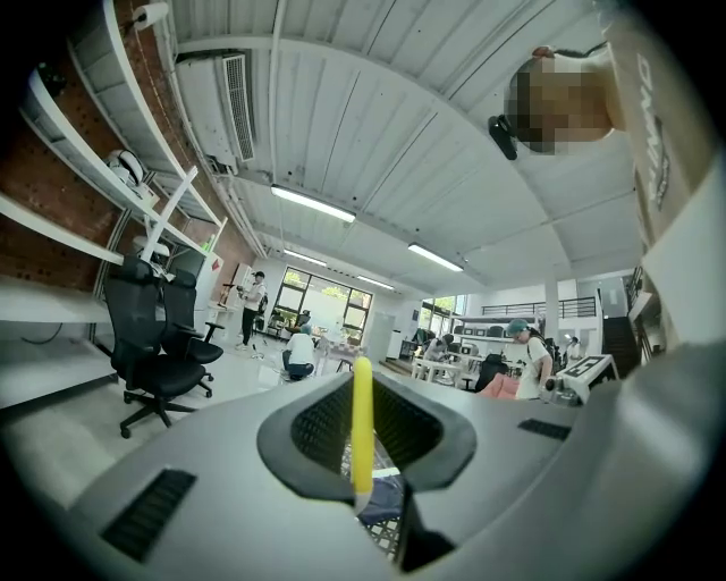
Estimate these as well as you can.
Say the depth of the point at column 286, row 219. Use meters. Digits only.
3.3
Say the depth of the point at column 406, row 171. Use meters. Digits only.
1.7
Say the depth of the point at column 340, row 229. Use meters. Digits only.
3.3
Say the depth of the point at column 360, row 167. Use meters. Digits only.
1.8
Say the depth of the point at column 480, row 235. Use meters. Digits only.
2.3
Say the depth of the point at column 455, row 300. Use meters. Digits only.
4.8
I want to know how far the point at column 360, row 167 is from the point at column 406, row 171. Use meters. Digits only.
0.6
